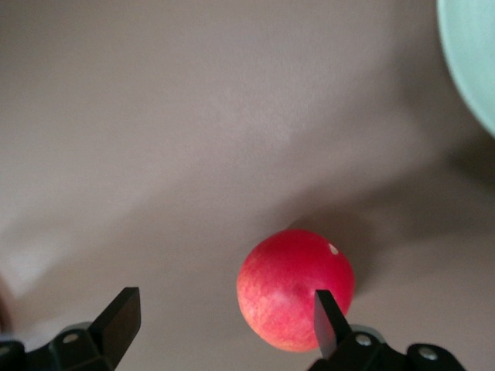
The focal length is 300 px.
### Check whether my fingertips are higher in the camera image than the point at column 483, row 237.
no

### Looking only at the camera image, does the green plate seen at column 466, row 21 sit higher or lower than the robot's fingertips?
higher

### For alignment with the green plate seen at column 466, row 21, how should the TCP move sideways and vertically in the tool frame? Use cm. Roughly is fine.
right by 12 cm, then up by 14 cm

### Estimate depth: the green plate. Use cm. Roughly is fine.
about 15 cm

